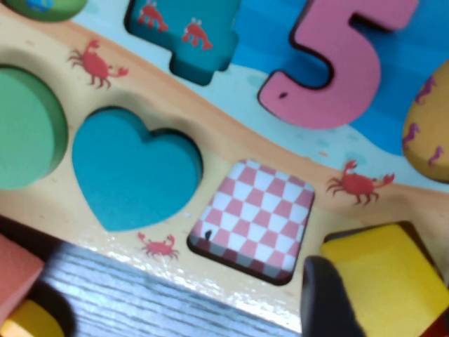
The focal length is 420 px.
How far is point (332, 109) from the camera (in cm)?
8.6
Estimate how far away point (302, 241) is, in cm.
10.1
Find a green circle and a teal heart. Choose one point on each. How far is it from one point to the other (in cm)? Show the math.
Green circle: pixel (28, 126), depth ≈ 9.3 cm
Teal heart: pixel (134, 166), depth ≈ 9.2 cm
Gap in the image plane ≈ 2.4 cm
Depth gap = 9.3 - 9.2 = 0.1 cm
Total distance = sqrt(gap in the image plane^2 + depth gap^2) = sqrt(2.4^2 + 0.1^2) = 2.4 cm
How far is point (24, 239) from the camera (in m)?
0.113
